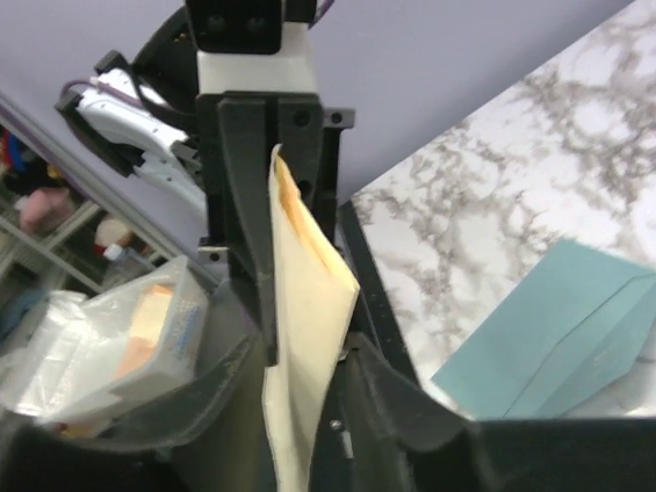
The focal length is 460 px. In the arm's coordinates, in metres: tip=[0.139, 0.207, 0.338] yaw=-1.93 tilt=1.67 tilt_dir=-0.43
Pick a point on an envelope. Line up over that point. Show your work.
Envelope: at (569, 331)
Going straight down, the gripper lands: below the image
Offset right in the image: about 0.077 m
Offset up in the image: about 0.196 m
Image right, in the arm's axes = (cos(yaw), sin(yaw)) = (cos(-1.93), sin(-1.93)) = (-0.352, -0.936)
Image up, in the arm's axes = (-sin(yaw), cos(yaw)) = (0.936, -0.352)
Move = offset right * image right + offset up * image up = 0.077 * (-0.352, -0.936) + 0.196 * (0.936, -0.352) = (0.156, -0.141) m
New position = tip + move = (0.139, 0.207) + (0.156, -0.141) = (0.295, 0.066) m
Distance to move = sqrt(0.156^2 + (-0.141)^2) = 0.210 m
Already lined up (within 0.02 m)? 0.210 >= 0.02, so no
